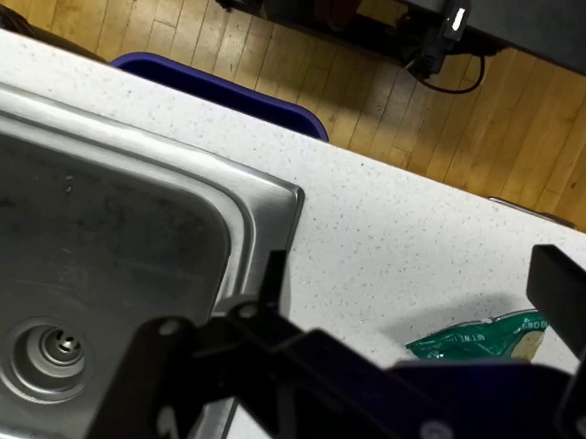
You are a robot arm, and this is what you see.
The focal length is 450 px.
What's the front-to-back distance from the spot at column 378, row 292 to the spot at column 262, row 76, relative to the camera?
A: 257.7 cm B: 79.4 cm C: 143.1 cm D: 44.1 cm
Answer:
B
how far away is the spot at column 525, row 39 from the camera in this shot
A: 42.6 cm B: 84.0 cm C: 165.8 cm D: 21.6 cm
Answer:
A
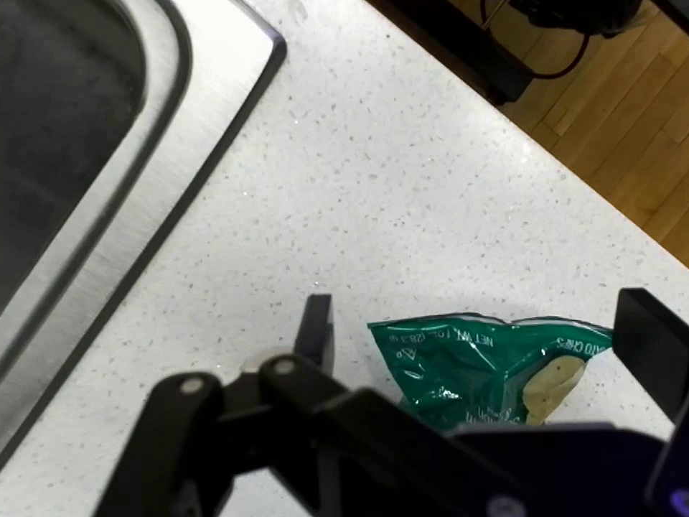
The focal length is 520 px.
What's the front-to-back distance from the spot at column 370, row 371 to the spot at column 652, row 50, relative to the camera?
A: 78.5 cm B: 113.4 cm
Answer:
A
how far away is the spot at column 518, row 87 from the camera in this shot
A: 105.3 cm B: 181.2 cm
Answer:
A
